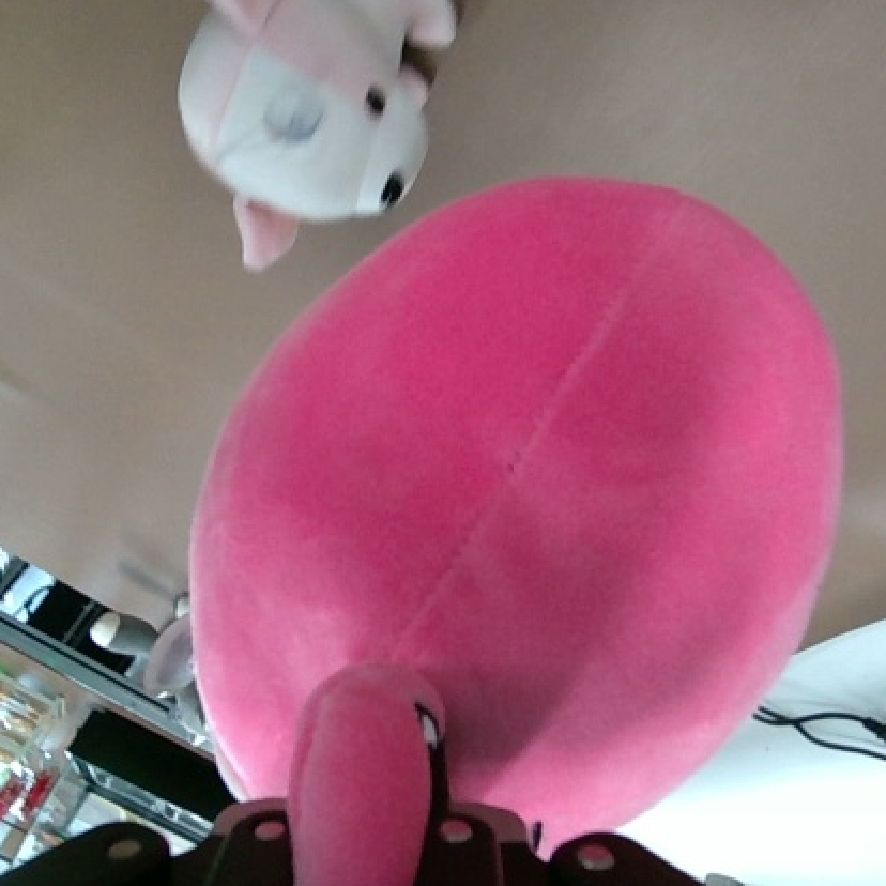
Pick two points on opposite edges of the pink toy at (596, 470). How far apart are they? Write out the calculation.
Real size ≈ 15.5 cm
Edges: (217, 734), (816, 318)
Size in pixels = sqrt((816 - 217)^2 + (734 - 318)^2) = 729 px
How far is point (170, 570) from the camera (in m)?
1.127
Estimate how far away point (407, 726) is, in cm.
12.4
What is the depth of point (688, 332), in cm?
16.9
